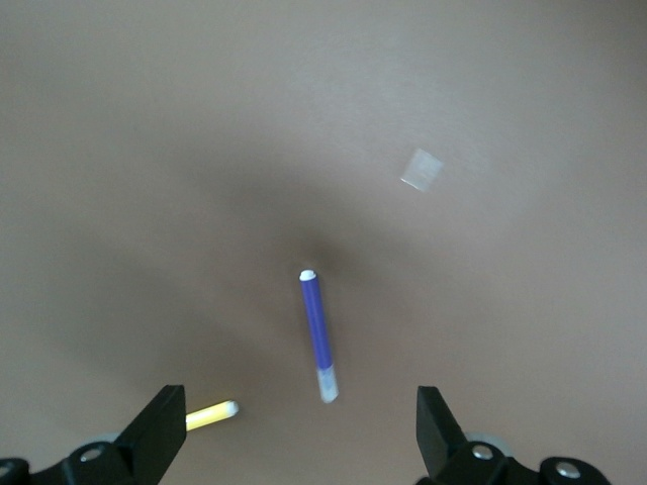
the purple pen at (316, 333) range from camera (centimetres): 36.5
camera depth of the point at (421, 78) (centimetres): 31.1
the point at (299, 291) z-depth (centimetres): 36.5
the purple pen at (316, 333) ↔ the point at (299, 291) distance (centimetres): 4.3
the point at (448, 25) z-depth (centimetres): 30.0
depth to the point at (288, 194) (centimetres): 34.3
